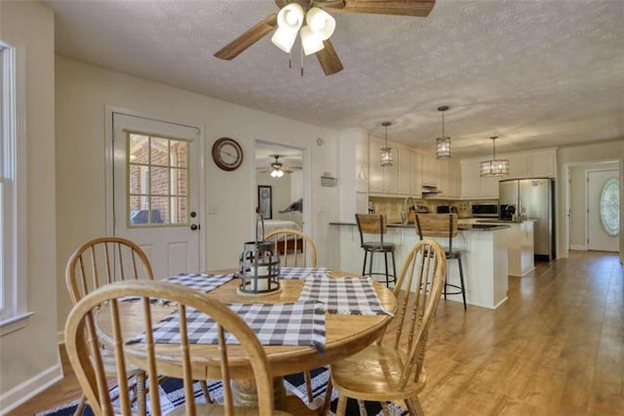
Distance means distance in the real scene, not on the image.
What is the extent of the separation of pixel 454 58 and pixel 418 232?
5.76 feet

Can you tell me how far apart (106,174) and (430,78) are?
9.76ft

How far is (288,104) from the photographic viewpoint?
11.4 ft

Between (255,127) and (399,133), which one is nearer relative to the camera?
(255,127)

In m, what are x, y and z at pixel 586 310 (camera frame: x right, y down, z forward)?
(2.82, 1.05, 3.11)

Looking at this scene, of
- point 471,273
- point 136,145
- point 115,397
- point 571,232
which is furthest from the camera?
point 571,232

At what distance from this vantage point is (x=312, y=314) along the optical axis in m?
1.05

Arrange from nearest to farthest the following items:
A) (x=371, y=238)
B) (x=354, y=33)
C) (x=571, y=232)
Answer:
(x=354, y=33)
(x=371, y=238)
(x=571, y=232)

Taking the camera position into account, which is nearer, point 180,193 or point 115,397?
point 115,397

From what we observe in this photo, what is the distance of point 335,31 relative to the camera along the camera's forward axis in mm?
2033

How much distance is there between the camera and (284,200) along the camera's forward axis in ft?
31.7

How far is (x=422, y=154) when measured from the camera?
6.05 m

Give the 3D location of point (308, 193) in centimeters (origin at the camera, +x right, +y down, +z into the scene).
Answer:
(-5, -20, 431)

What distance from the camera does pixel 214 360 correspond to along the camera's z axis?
0.75m

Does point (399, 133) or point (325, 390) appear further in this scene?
point (399, 133)

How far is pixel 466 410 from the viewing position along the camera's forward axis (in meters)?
1.62

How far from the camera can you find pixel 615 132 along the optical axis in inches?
186

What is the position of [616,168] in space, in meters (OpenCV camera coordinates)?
(6.82, -0.88, 6.77)

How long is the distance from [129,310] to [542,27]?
2807 mm

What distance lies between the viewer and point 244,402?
1.27 m

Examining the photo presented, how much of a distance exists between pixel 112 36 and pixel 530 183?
6783 millimetres

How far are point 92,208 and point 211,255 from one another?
116 centimetres

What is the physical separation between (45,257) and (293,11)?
2.02m
